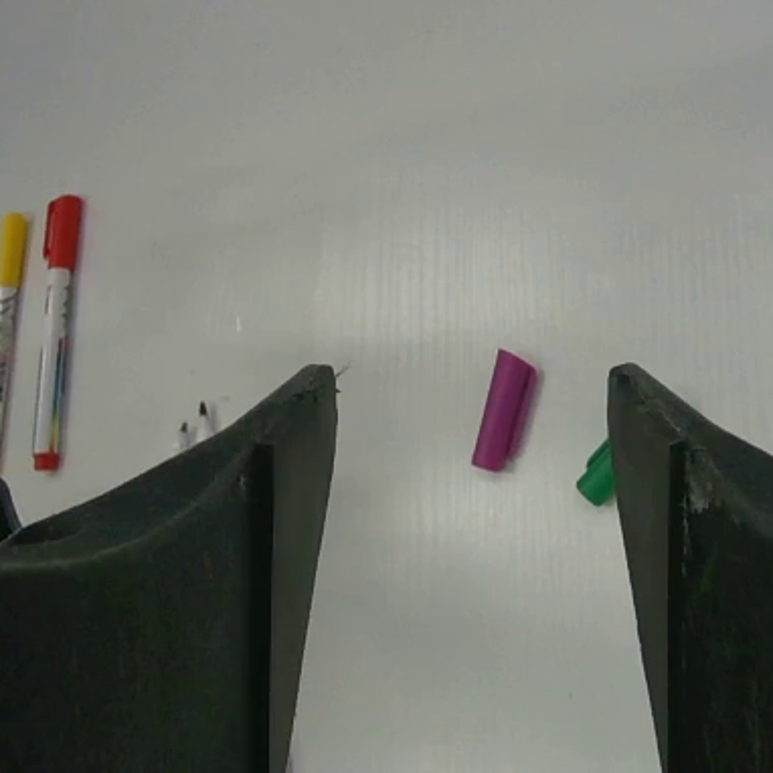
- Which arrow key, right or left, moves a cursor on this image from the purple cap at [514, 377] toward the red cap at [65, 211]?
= left
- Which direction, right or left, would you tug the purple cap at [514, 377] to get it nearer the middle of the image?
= left
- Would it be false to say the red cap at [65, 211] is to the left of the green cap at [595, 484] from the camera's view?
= no
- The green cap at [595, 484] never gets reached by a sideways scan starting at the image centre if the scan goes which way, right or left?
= left
